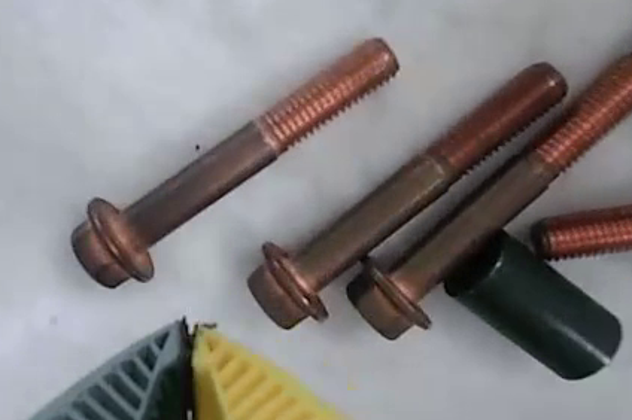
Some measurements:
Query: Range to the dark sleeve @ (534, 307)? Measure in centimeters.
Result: 14.5 centimeters
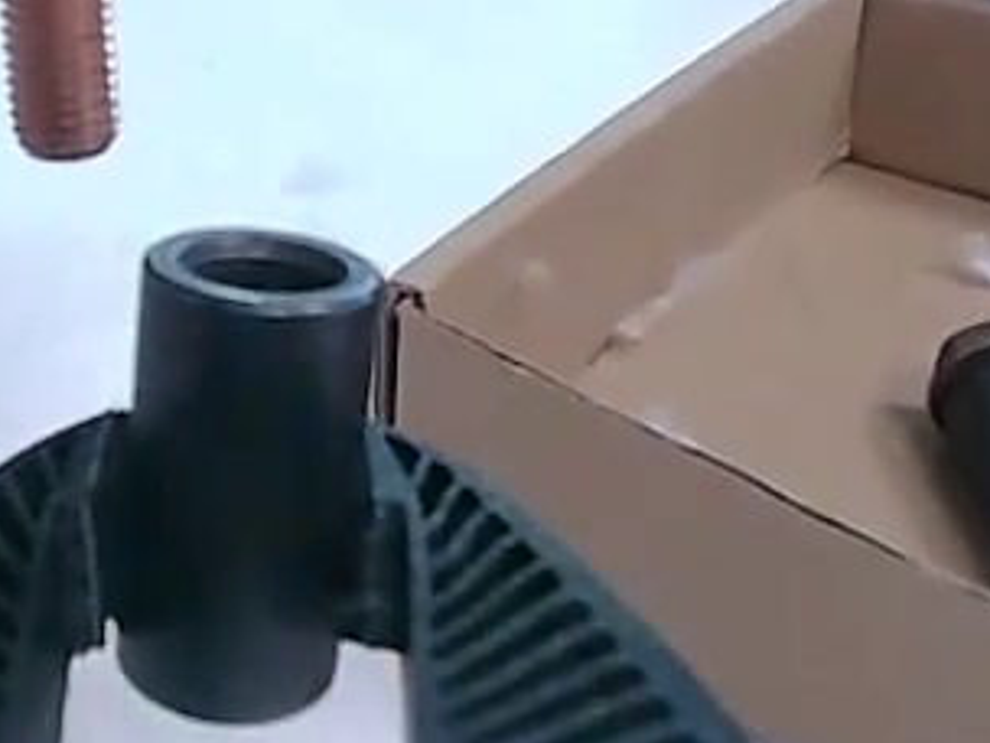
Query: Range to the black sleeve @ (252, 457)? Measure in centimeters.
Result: 11.6 centimeters
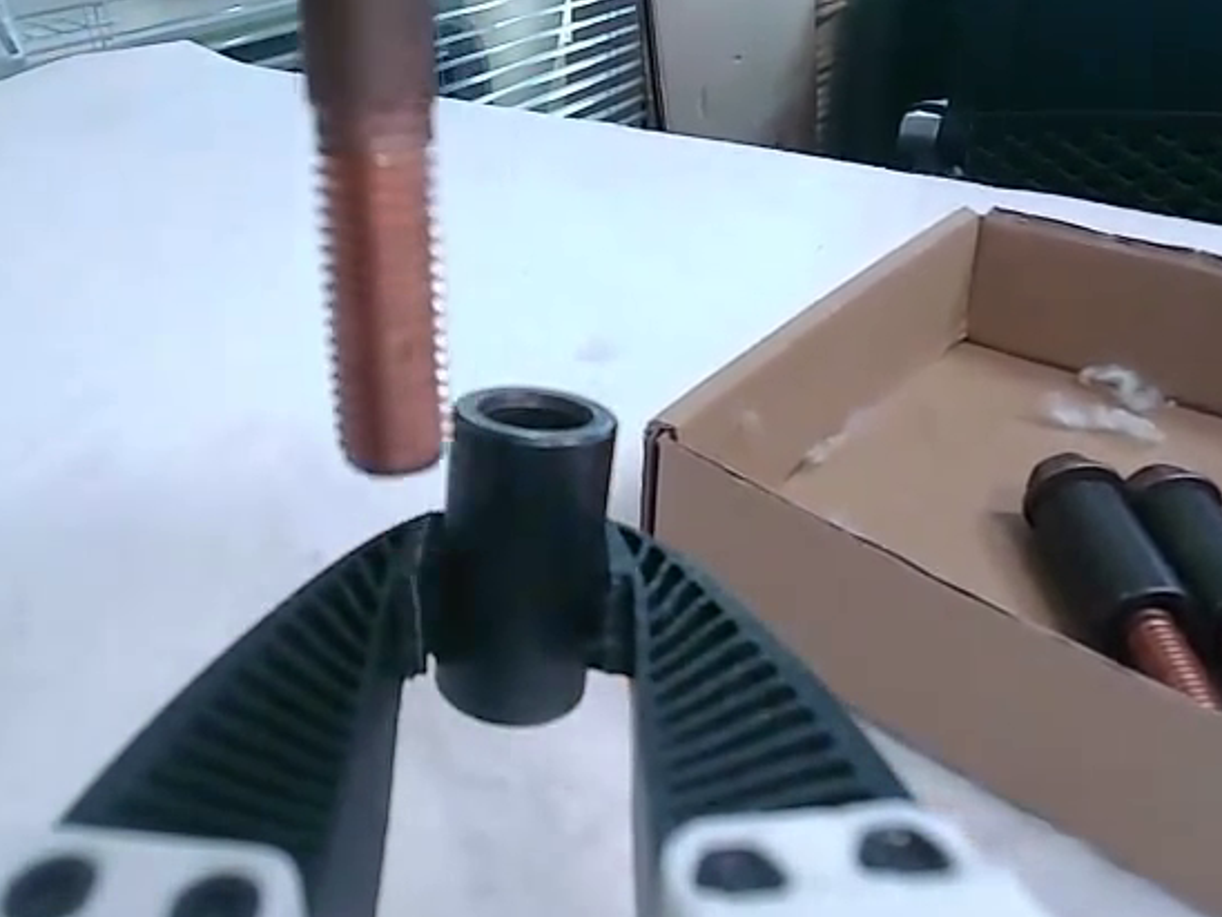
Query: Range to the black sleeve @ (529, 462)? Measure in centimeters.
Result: 11.3 centimeters
